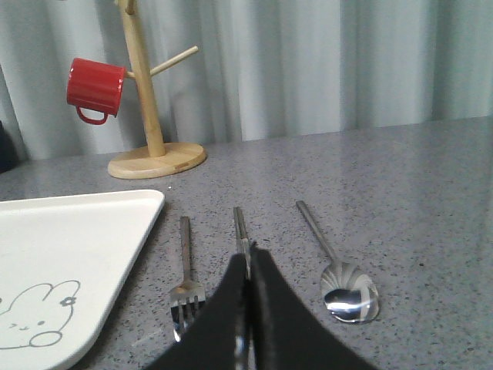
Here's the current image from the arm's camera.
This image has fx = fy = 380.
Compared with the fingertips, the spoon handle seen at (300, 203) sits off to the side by five centimetres to the right.
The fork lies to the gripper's left.
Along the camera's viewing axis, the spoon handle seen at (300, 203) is forty centimetres out.
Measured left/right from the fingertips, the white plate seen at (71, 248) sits seventeen centimetres to the left.
